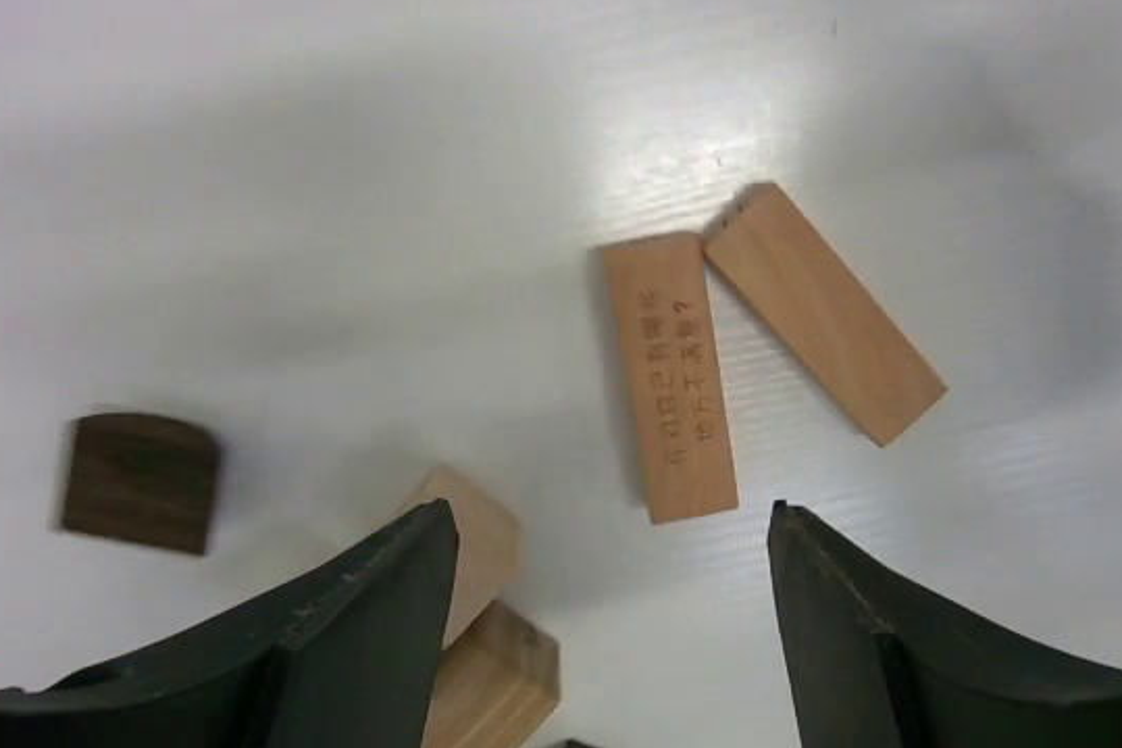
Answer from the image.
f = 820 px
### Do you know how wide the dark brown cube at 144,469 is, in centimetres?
3.4 cm

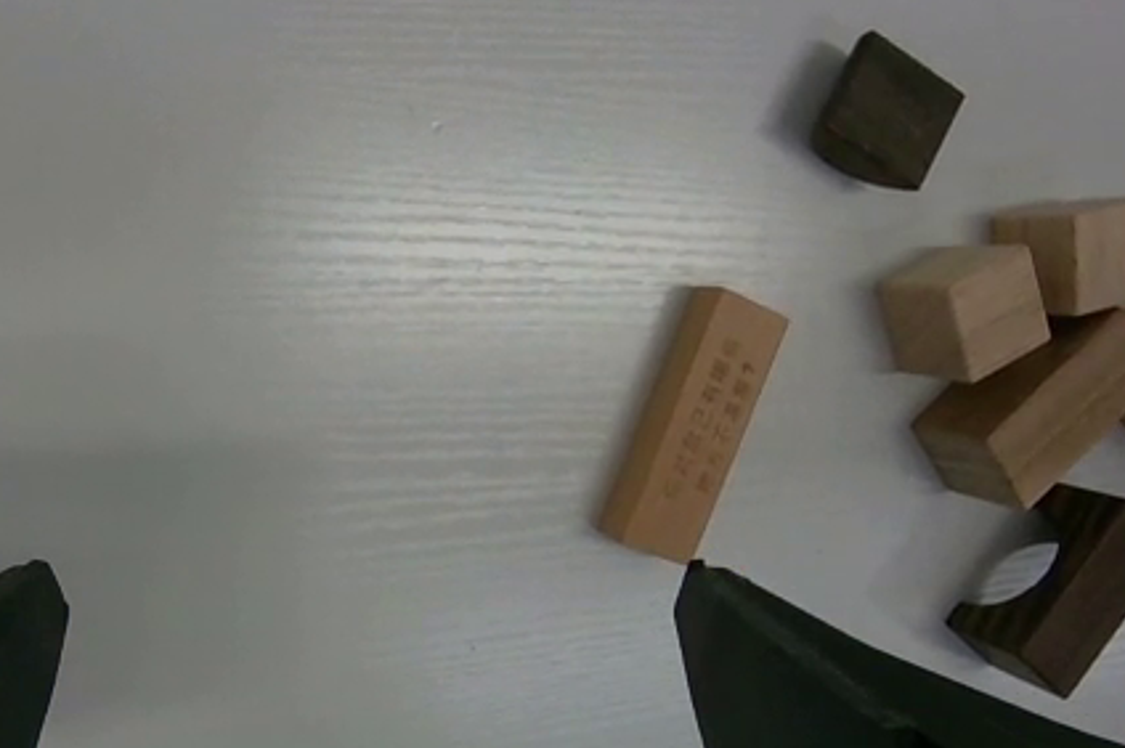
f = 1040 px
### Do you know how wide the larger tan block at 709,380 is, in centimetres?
2.8 cm

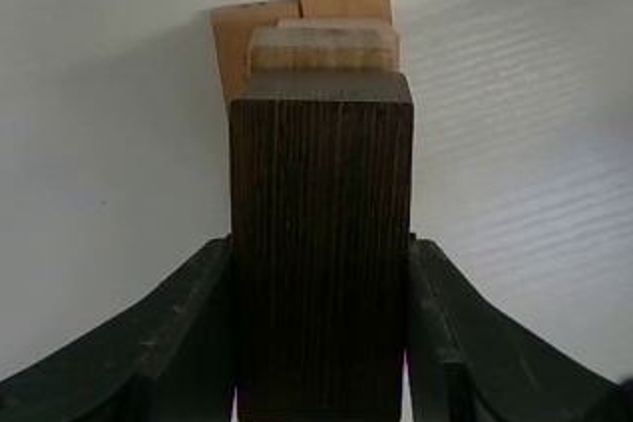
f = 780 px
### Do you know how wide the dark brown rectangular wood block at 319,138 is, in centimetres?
3.0 cm

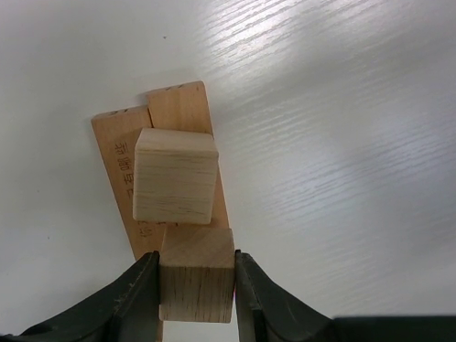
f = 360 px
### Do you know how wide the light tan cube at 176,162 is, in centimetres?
2.9 cm

